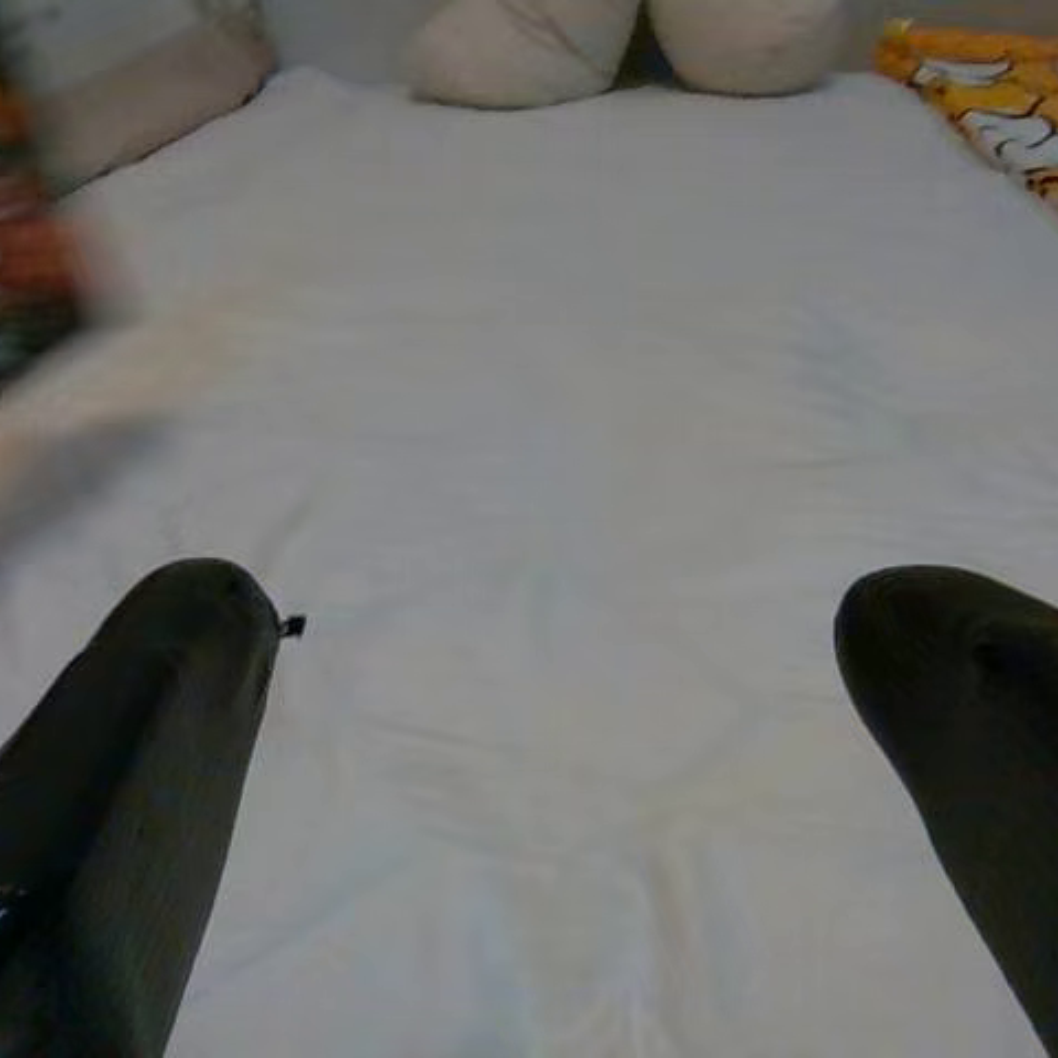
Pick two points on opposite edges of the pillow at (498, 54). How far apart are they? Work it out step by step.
Physical span ≈ 23.1 cm
Opposite edges: (413, 54), (622, 54)
Span in the image = 622 − 413 = 209 px
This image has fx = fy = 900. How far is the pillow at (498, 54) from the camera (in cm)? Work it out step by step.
Depth = focal length × physical span / span in the image = 900 × 23.1 / 209 = 99.5 cm
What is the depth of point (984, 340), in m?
0.48
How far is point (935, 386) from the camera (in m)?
0.44
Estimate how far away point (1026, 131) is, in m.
0.77
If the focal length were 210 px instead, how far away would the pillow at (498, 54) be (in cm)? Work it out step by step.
Depth = focal length × physical span / span in the image = 210 × 23.1 / 209 = 23.2 cm
